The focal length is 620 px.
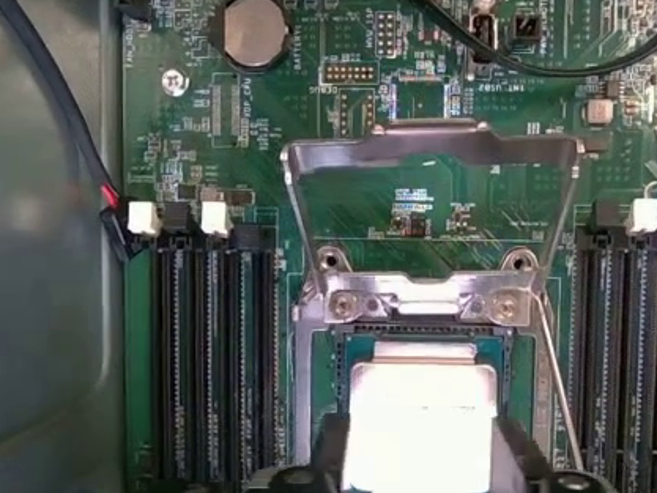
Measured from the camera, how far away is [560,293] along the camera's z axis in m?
0.176

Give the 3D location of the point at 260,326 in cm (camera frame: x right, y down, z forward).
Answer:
(-2.0, 2.4, 18.6)

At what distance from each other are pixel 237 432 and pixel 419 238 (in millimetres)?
80

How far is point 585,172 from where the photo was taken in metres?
0.174

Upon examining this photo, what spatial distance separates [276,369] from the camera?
0.186 m

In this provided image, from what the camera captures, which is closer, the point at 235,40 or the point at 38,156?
the point at 38,156

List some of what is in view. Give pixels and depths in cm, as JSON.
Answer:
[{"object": "motherboard socket", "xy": [423, 307], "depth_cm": 17.5}, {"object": "cpu", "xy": [421, 429], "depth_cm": 17.5}]

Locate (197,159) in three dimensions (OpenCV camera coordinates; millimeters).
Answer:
(-39, -26, 189)

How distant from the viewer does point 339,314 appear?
7.00 inches

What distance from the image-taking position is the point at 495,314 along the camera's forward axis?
0.568ft

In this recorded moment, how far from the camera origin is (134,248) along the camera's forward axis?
0.183 meters

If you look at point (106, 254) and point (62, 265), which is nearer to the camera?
point (62, 265)

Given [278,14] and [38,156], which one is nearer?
[38,156]

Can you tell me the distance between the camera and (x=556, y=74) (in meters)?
0.161

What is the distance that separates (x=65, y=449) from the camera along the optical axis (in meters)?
0.167

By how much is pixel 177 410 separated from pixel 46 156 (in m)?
0.083

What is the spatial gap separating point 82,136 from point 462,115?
0.342 ft

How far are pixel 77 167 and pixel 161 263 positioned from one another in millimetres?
35
